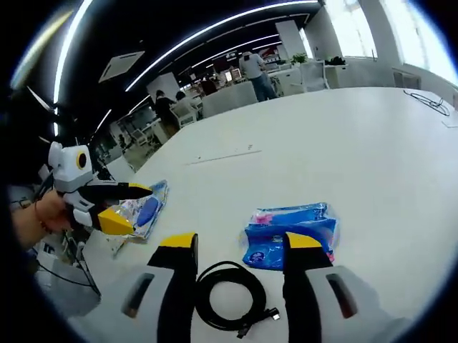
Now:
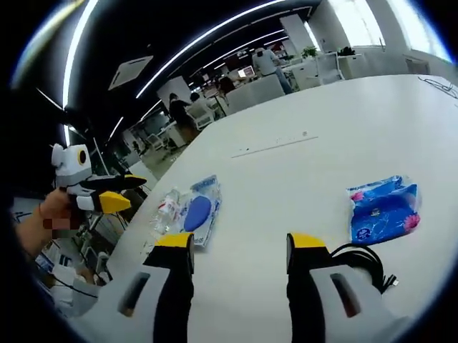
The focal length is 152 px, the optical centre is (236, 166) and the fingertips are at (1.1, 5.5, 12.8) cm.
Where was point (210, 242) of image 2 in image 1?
[150, 236]
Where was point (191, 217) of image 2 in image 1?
[143, 214]
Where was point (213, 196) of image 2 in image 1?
[160, 199]
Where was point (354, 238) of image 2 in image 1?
[246, 258]
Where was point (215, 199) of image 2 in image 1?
[161, 201]
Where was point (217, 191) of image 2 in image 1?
[164, 195]
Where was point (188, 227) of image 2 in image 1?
[139, 222]
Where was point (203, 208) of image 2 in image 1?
[152, 207]
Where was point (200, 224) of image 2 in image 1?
[147, 221]
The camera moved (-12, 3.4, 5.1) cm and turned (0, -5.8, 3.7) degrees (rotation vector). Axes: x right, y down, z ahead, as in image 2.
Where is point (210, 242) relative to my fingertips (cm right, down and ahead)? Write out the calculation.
Same point in image 1: (150, 236)
Lens distortion: too large to triangulate
Estimated depth ≈ 27.9 cm
Right of the camera ≈ -5.4 cm
Down from the camera ≈ 15.5 cm
Offset = (right, down, depth) - fingertips = (-5.4, 15.5, 27.9) - (1.1, 5.5, 12.8) = (-6.5, 10.0, 15.1) cm
Between the fingers? no
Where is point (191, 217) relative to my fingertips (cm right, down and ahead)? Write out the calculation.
Same point in image 1: (143, 214)
Lens distortion: too large to triangulate
Estimated depth ≈ 35.5 cm
Right of the camera ≈ -11.4 cm
Down from the camera ≈ 12.8 cm
Offset = (right, down, depth) - fingertips = (-11.4, 12.8, 35.5) - (1.1, 5.5, 12.8) = (-12.5, 7.3, 22.7) cm
Between the fingers? no
